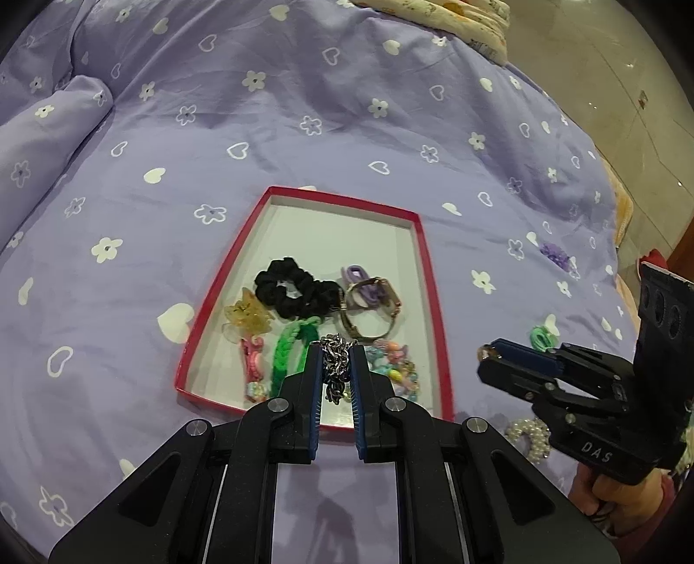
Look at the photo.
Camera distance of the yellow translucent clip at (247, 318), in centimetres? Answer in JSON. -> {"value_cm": 21.7}
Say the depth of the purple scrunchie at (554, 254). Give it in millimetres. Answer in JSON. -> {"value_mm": 413}
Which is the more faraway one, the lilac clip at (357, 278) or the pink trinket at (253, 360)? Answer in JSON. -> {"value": "lilac clip"}
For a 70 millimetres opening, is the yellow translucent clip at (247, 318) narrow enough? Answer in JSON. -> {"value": true}
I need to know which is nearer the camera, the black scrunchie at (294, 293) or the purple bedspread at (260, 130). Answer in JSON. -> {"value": "black scrunchie"}
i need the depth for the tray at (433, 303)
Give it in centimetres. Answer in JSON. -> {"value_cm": 26.2}
